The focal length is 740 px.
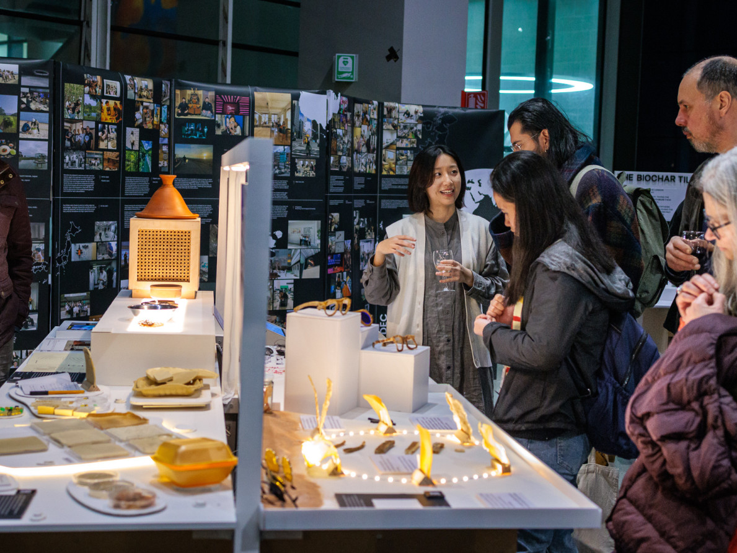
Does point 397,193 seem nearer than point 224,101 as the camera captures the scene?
No

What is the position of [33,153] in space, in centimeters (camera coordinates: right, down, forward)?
(-192, -71, 427)

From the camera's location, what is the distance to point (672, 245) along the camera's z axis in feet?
8.66

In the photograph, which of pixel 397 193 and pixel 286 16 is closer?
pixel 397 193

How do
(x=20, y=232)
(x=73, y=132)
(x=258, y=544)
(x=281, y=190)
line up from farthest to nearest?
(x=281, y=190) → (x=73, y=132) → (x=20, y=232) → (x=258, y=544)

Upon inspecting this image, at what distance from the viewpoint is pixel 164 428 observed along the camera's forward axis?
2.10 meters

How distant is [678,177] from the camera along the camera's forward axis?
630 centimetres

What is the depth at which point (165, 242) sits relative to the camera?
335cm

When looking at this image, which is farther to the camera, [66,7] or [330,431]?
[66,7]

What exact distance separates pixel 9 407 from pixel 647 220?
342 centimetres

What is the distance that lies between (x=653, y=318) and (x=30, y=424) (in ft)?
13.7

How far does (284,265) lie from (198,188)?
0.84m

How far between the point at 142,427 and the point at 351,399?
24.7 inches

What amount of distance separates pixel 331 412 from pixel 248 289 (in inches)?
28.6

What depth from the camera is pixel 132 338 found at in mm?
2558

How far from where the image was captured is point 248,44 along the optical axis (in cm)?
897

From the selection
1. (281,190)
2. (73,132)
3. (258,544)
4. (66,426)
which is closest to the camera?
(258,544)

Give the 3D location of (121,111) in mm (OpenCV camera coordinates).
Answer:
(-1538, -1027, 4623)

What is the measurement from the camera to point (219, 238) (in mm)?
3381

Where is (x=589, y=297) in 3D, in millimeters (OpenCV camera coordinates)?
(659, 62, 2214)

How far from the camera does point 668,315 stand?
10.3ft

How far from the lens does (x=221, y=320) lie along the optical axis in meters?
3.23

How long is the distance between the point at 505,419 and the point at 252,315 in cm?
105
